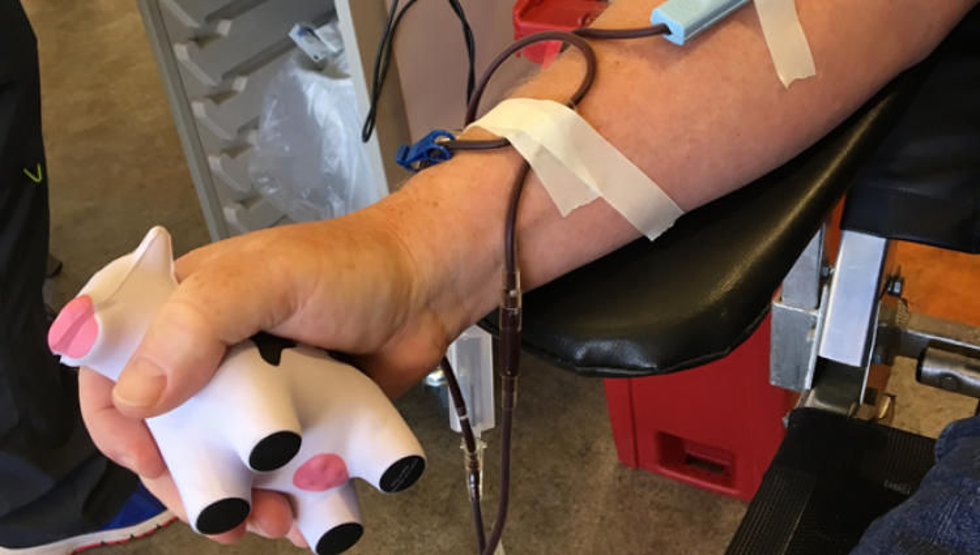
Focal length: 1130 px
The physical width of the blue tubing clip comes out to 1.5 cm.
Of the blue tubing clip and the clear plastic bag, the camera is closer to the blue tubing clip.
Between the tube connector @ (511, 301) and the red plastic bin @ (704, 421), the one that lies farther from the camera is the red plastic bin.
